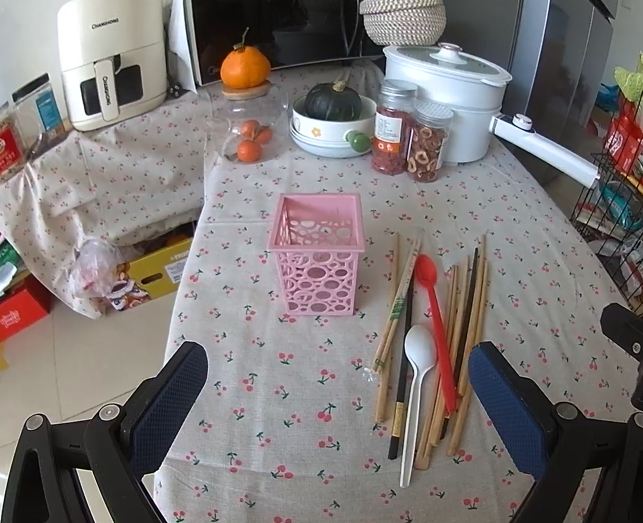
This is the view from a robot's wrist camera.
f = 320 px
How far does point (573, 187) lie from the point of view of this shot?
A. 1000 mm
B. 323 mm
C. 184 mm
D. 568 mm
A
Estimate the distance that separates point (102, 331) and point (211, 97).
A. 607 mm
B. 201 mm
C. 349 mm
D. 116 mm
A
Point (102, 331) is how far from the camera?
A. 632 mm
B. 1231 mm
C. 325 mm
A
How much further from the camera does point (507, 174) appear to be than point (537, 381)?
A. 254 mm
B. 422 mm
A
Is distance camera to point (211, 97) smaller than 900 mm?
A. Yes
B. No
A
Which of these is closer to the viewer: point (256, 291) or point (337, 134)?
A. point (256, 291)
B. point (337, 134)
A
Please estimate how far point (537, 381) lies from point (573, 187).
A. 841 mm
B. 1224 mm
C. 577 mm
B
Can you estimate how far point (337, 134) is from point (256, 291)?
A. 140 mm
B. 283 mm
B
